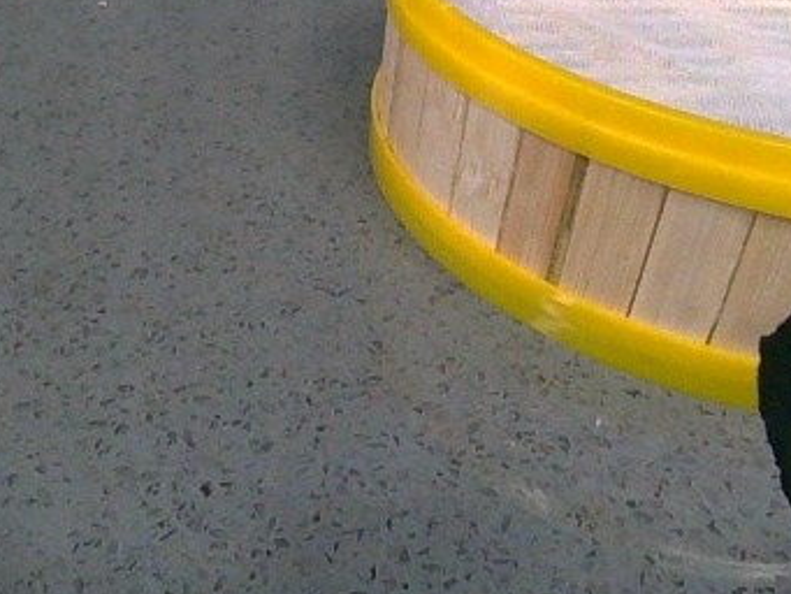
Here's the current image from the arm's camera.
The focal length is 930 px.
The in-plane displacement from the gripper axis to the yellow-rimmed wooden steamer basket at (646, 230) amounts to 2.8 inches to the right and 1.7 inches down.
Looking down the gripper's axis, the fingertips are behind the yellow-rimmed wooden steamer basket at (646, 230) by 3.5 inches.
